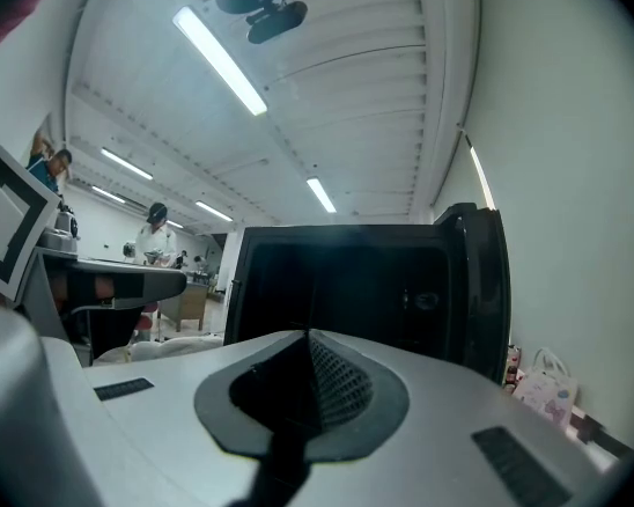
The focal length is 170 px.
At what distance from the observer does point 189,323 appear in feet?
9.550

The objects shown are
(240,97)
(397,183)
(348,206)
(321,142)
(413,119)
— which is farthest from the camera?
(348,206)

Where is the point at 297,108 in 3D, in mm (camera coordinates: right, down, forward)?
(-235, -1947, 1872)

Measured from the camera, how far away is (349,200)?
4.224m

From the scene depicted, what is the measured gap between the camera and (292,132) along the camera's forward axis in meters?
2.296

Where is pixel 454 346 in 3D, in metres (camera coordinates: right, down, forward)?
(0.188, 0.130, 0.190)

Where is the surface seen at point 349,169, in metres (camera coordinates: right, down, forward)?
(0.648, -1.600, 3.078)

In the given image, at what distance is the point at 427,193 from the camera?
2923mm

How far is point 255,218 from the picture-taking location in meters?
5.303

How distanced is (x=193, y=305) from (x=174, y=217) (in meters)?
4.408

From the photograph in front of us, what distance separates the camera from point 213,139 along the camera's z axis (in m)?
2.374

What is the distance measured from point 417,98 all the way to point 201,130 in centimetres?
326.8

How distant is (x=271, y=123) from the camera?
2111mm

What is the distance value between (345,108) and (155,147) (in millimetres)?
3527

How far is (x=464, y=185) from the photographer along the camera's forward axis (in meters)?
1.746

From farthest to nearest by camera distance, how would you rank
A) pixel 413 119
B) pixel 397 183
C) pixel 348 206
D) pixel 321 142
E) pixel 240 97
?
pixel 348 206 > pixel 397 183 > pixel 321 142 > pixel 413 119 > pixel 240 97

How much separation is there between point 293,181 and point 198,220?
418.2 centimetres

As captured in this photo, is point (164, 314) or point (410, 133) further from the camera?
point (164, 314)

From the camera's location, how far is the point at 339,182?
11.518 ft

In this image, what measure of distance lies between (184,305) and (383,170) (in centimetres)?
444.3

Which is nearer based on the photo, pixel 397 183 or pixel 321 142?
pixel 321 142

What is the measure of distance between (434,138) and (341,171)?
1752mm
